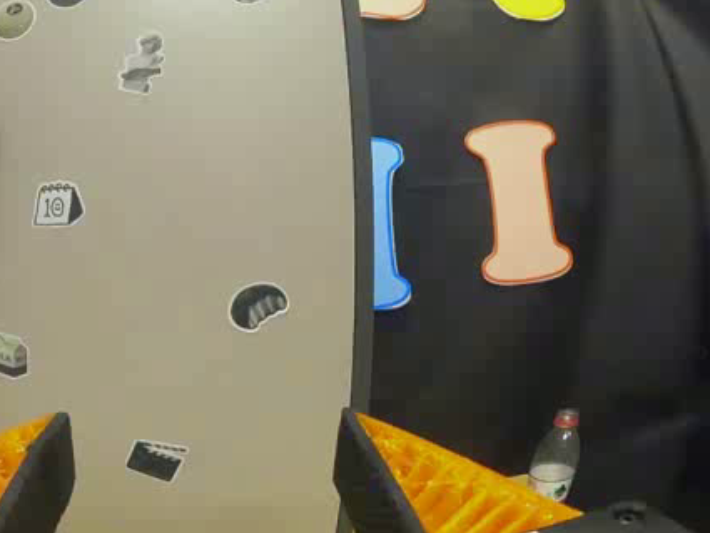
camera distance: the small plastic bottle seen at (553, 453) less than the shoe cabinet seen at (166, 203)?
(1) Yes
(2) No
(2) No
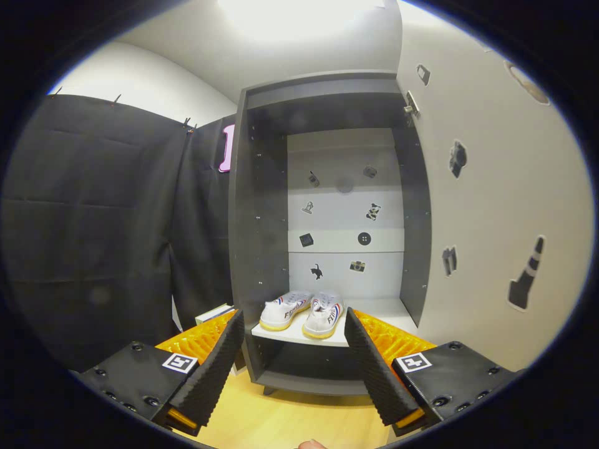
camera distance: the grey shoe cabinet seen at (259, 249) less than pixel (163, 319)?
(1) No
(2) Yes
(2) Yes
